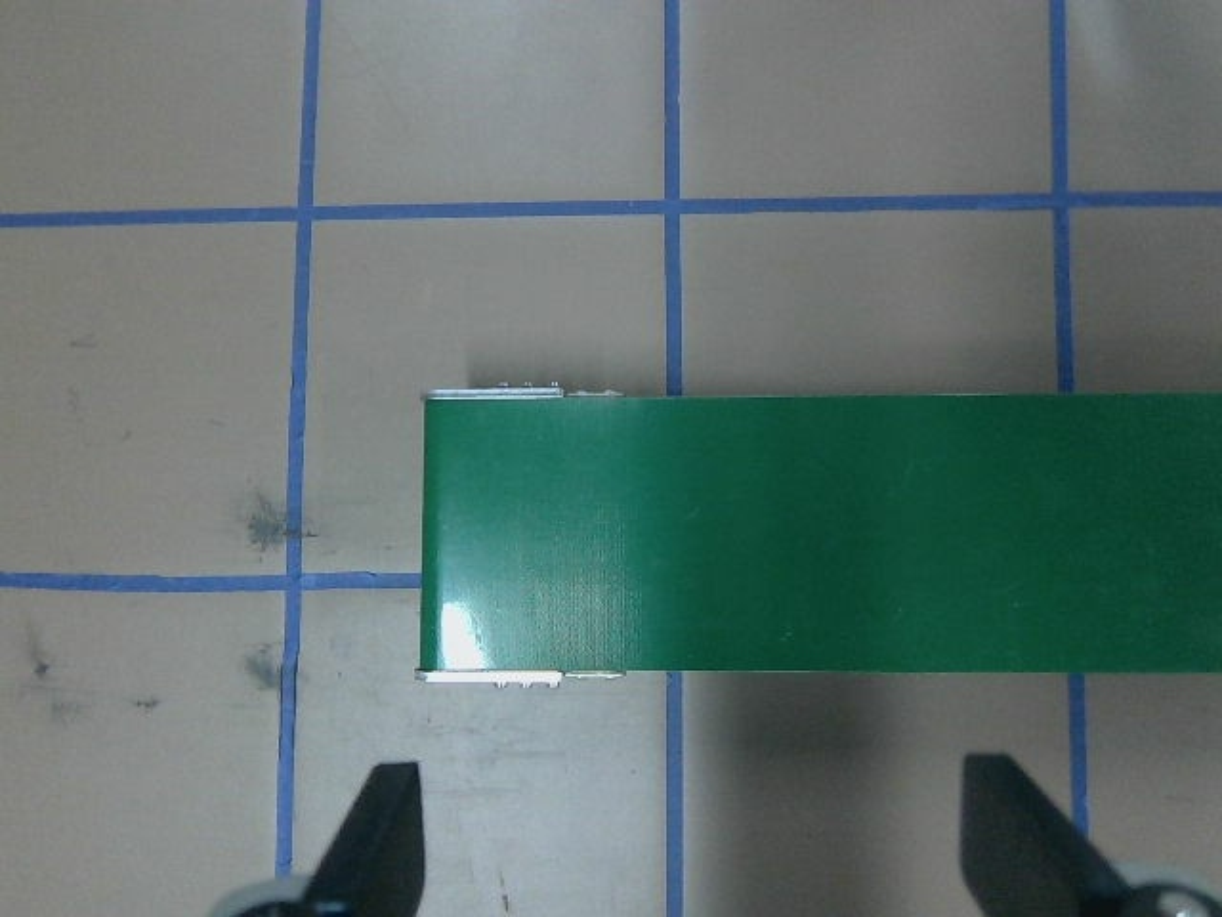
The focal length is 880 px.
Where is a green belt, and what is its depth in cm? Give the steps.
Location: (944, 533)
Edges: (820, 398), (821, 670)
Span in pixels = √((821 - 820)² + (670 - 398)²) = 272 px
Actual span ≈ 14.7 cm
Distance = focal length · actual span / span in pixels = 880 · 14.7 / 272 = 47.6 cm
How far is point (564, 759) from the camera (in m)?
0.547
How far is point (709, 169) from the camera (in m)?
0.577
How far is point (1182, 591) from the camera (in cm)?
47.1
